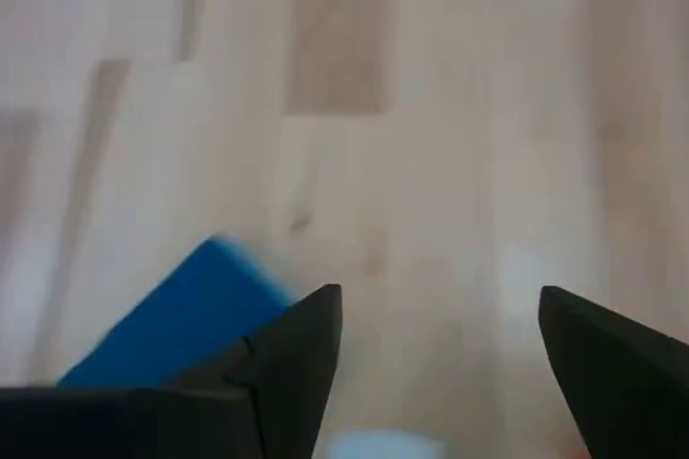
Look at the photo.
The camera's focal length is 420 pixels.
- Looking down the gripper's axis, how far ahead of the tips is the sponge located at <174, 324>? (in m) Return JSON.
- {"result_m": 0.042}
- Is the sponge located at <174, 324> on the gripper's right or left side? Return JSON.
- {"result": "left"}
